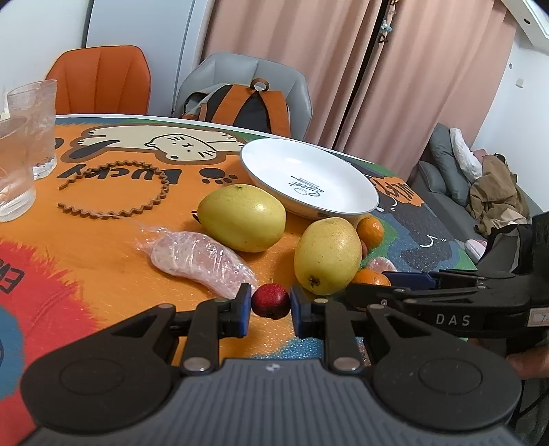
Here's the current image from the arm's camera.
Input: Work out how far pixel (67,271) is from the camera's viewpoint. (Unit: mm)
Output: 165 millimetres
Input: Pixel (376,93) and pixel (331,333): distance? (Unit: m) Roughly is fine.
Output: 1.79 metres
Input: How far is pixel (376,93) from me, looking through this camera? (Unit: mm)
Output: 1441 millimetres
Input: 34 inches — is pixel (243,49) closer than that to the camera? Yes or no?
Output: No
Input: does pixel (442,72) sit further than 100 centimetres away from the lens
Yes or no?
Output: Yes
